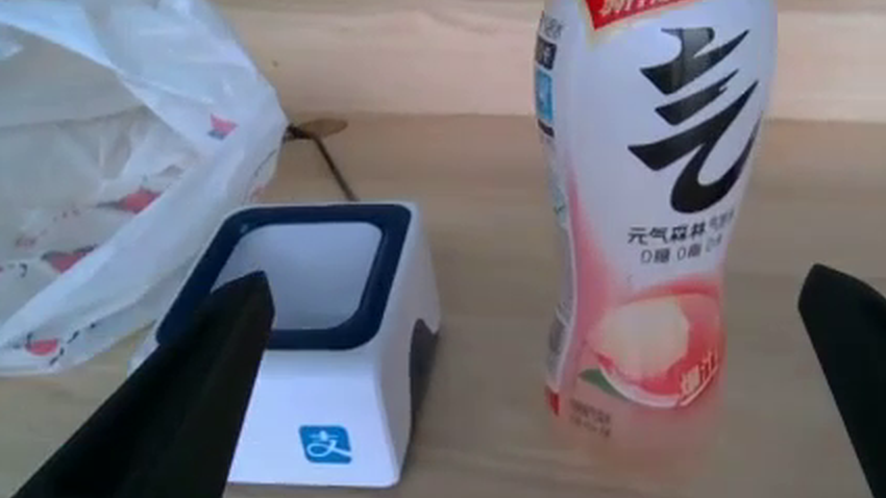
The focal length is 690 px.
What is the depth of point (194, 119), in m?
0.44
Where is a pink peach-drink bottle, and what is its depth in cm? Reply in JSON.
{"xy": [649, 192], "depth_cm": 18.3}
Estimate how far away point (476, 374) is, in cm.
31.0
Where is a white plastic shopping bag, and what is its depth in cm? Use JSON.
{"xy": [15, 173], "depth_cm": 50.1}
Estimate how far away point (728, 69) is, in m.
0.17
